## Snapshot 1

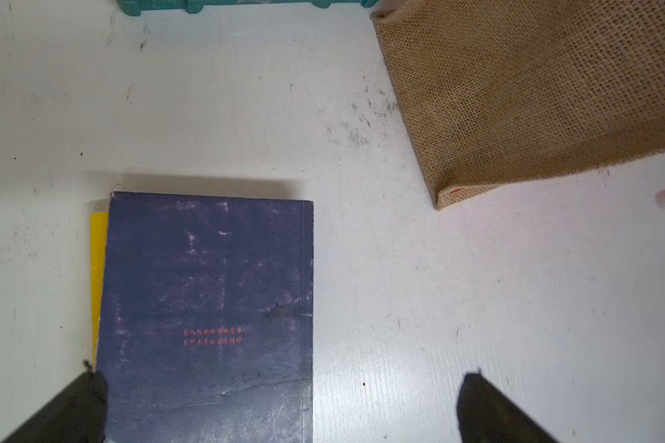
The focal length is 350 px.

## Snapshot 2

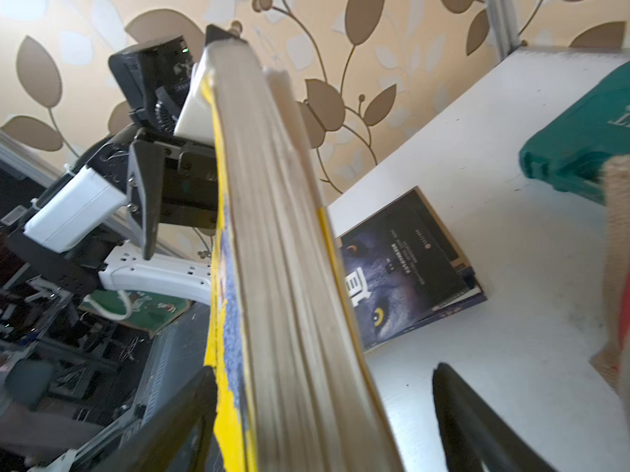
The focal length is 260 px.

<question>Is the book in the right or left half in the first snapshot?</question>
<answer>left</answer>
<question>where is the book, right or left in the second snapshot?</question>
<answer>right</answer>
